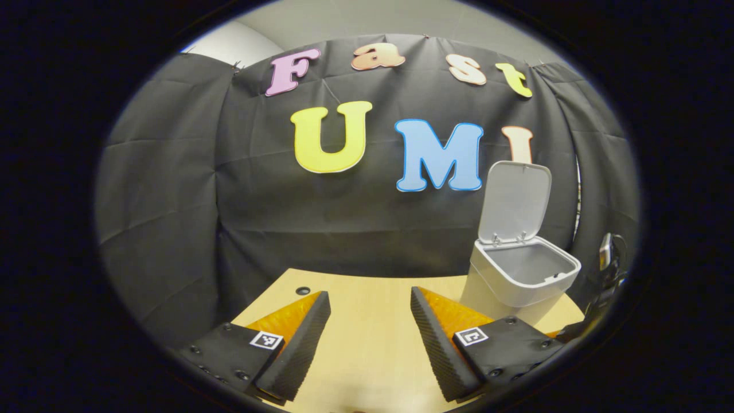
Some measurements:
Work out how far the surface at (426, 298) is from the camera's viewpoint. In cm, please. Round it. 12 centimetres.
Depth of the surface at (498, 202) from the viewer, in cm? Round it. 35 centimetres.
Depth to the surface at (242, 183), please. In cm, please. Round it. 79 centimetres.
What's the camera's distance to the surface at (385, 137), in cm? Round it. 73 centimetres.
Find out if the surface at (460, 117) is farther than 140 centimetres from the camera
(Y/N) N.
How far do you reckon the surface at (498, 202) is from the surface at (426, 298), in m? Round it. 0.36 metres.
